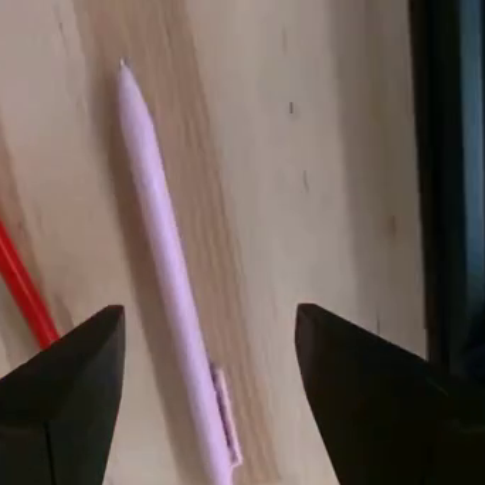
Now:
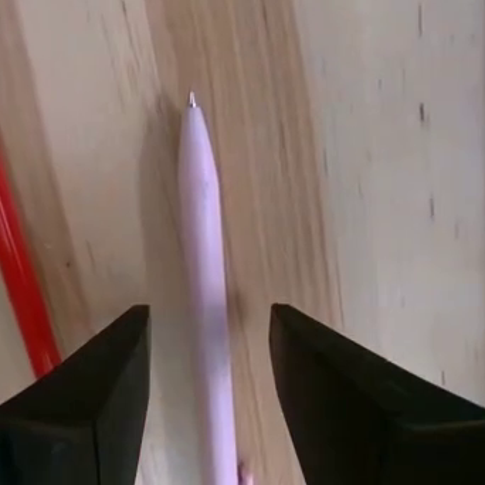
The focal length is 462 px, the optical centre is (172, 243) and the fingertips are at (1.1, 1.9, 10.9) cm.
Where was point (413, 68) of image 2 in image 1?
[281, 72]
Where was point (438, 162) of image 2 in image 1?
[306, 145]
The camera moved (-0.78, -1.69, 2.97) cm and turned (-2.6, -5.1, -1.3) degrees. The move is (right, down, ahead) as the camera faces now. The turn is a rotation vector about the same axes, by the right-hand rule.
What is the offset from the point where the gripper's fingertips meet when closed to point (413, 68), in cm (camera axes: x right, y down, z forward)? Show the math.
In image 1: (281, 72)
Lens distortion: small
Without the rotation = (281, 72) rotated by (2.6, 5.1, 1.3) degrees = (332, 46)
Shift in x = 332 − 413 = -81 px
Pixels from centre = 332 − 172 = 160 px
Depth = (focal length × move right − pixels from centre × move ahead) / shift = (462 × (-0.78) − 160 × 2.97) / (-81) = (-360.36 − 475.2) / (-81) = -835.56 / (-81) = 10.3 cm
Right of the camera = (x − centre x) × depth / focal length = (413 − 172) × 10.3 / 462 = 5.4 cm
Down from the camera = (y − centre y) × depth / focal length = (68 − 243) × 10.3 / 462 = -3.9 cm
Offset = (right, down, depth) − fingertips = (5.4, -3.9, 10.3) − (1.1, 1.9, 10.9) = (4.3, -5.8, -0.6) cm
Would closing now pinch that exact spot? no
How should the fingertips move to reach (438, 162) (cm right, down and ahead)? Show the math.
In image 1: (306, 145)
Lens distortion: small
Without the rotation = (306, 145) rotated by (2.6, 5.1, 1.3) degrees = (356, 123)
Shift in x = 356 − 438 = -82 px
Pixels from centre = 356 − 172 = 184 px
Depth = (focal length × move right − pixels from centre × move ahead) / shift = (462 × (-0.78) − 184 × 2.97) / (-82) = (-360.36 − 546.48) / (-82) = -906.84 / (-82) = 11.1 cm
Right of the camera = (x − centre x) × depth / focal length = (438 − 172) × 11.1 / 462 = 6.4 cm
Down from the camera = (y − centre y) × depth / focal length = (162 − 243) × 11.1 / 462 = -1.9 cm
Offset = (right, down, depth) − fingertips = (6.4, -1.9, 11.1) − (1.1, 1.9, 10.9) = (5.3, -3.8, 0.2) cm
Would closing now pinch that exact spot? no
